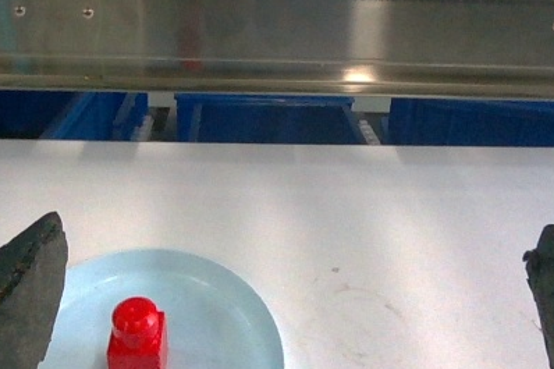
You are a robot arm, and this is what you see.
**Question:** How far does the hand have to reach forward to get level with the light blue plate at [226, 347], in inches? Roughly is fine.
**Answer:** Roughly 6 in ahead of the tips.

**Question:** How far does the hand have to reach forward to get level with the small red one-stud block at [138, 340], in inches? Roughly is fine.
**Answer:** Roughly 5 in ahead of the tips.

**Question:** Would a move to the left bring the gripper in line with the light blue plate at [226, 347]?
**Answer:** yes

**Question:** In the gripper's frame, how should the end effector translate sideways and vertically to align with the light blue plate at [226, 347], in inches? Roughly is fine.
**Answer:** The gripper should go 1 in left and 10 in down.

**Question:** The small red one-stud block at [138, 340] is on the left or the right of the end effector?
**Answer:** Left, that's it.

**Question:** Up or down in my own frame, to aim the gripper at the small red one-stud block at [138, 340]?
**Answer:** You'd move down.

